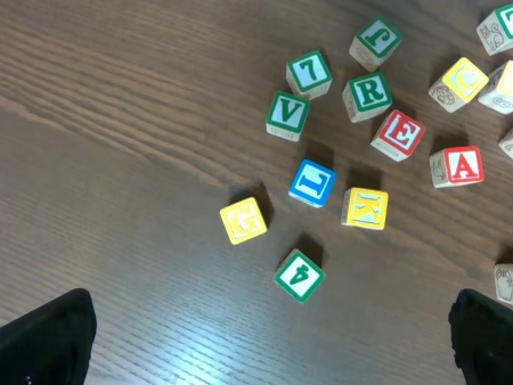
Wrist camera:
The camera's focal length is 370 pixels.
Operator: If this image were projected onto a thin screen and watched from behind the screen, would the yellow cube at pixel column 242, row 219 appear to the left or right of the red-lettered wooden cube at pixel column 399, row 133?
Robot: right
Operator: If the blue cube at pixel column 314, row 183 and the red-lettered wooden cube at pixel column 399, row 133 got mixed up and traded places, where would the red-lettered wooden cube at pixel column 399, row 133 sit relative to the blue cube at pixel column 314, row 183 afterward, right or left?
Robot: left
Operator: If this photo were flipped top to bottom, would the yellow-topped cube at pixel column 455, row 89 appear to the right or left of the blue cube at pixel column 314, row 183?
Robot: right
Operator: In a mirror-image copy of this picture, where would the yellow cube at pixel column 242, row 219 be relative to the yellow-topped cube at pixel column 455, row 89: left or right?
Robot: right
Operator: If the robot collected items in top-down order as shown in the photo, which of the blue cube at pixel column 314, row 183 or the yellow-topped cube at pixel column 455, row 89 would be collected later?
Robot: the blue cube
Operator: In a y-up frame laid over the photo, is the y component of the offset vector from the yellow cube at pixel column 242, row 219 toward the red-lettered wooden cube at pixel column 399, row 133 positive or negative?
Robot: positive
